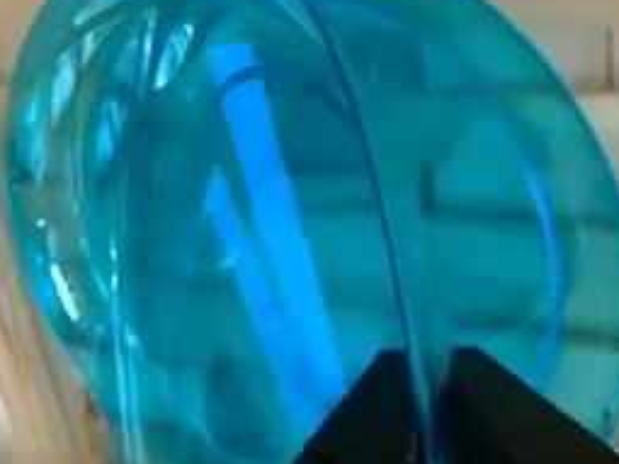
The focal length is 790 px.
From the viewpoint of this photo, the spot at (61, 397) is 261 mm away.
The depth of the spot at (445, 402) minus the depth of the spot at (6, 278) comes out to -158 mm.
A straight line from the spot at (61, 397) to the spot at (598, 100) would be 195 mm long.
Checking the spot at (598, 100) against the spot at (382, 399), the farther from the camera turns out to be the spot at (598, 100).
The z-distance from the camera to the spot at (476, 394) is 86 mm.
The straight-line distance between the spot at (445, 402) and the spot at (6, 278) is 191 mm.
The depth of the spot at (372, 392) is 88 mm.
